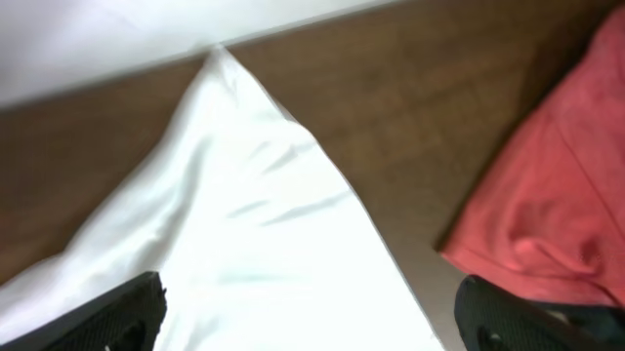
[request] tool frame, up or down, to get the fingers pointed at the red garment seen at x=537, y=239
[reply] Down.
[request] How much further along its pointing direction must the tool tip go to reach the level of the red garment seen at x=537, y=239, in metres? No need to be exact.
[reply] 0.15 metres.
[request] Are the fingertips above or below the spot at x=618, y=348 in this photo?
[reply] Above.
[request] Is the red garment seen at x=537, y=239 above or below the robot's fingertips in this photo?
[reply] Above.
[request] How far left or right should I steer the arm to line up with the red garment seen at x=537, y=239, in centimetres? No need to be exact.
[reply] Right 19 centimetres.
